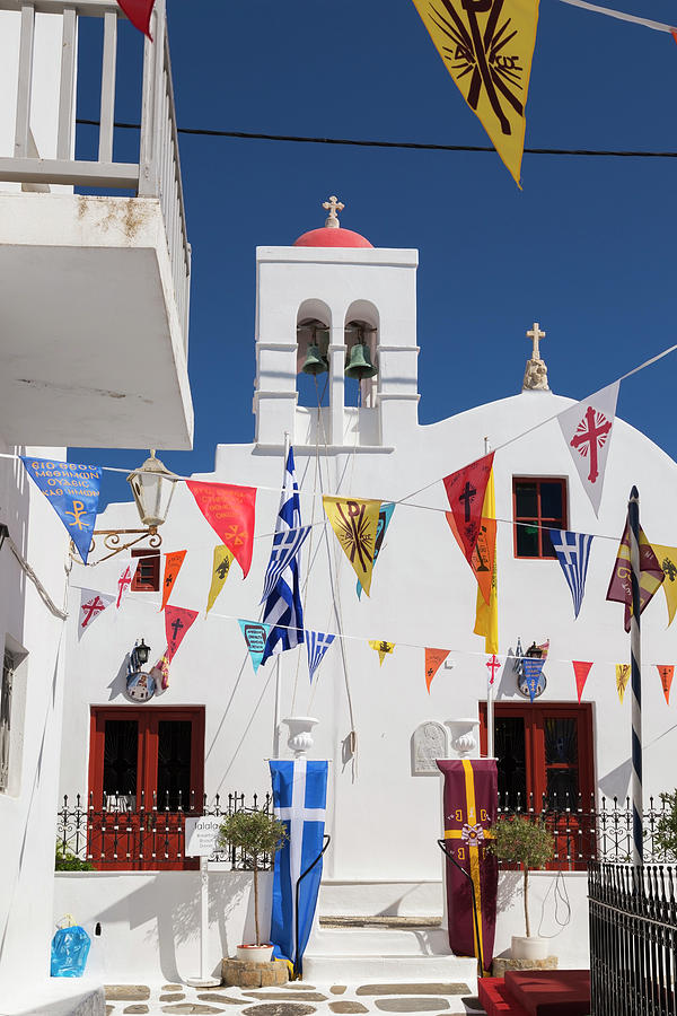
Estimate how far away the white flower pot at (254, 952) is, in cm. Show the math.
Endpoints: (236, 954), (273, 954)
True size ≈ 36.6 cm
Size in the image = 273 - 236 = 37 px
Focal length ≈ 1140 px
Depth = focal length · true size / size in the image = 1140 · 36.6 / 37 = 1127.7 cm
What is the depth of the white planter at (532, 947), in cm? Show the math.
Endpoints: (510, 947), (549, 950)
True size ≈ 39.6 cm
Size in the image = √((549 - 510)² + (950 - 947)²) = 39 px
Depth = focal length · true size / size in the image = 1140 · 39.6 / 39 = 1157.5 cm
